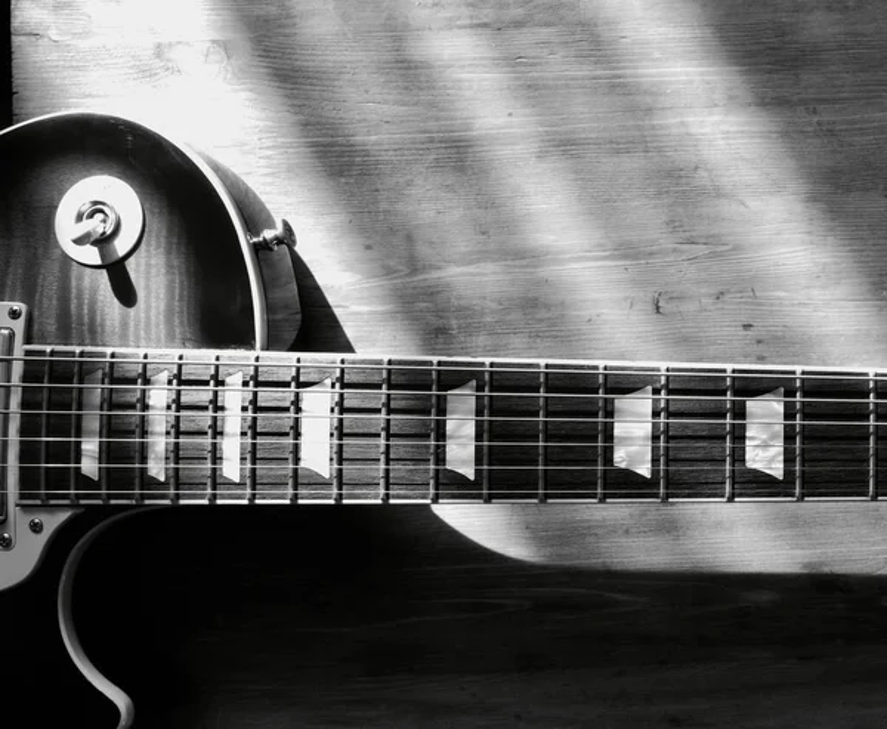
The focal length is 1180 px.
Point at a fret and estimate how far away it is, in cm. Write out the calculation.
Location: (45, 425)
Edges: (42, 502), (48, 349)
Span in pixels = √((48 - 42)² + (502 - 349)²) = 153 px
Actual span ≈ 5.5 cm
Depth = focal length × actual span / span in pixels = 1180 × 5.5 / 153 = 42.4 cm
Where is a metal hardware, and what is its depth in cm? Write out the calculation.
Location: (99, 221)
Edges: (76, 260), (124, 182)
Span in pixels = √((124 - 76)² + (260 - 182)²) = 92 px
Actual span ≈ 3.4 cm
Depth = focal length × actual span / span in pixels = 1180 × 3.4 / 92 = 43.6 cm
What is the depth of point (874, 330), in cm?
50.0
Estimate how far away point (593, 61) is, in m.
0.500
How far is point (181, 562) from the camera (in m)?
0.484
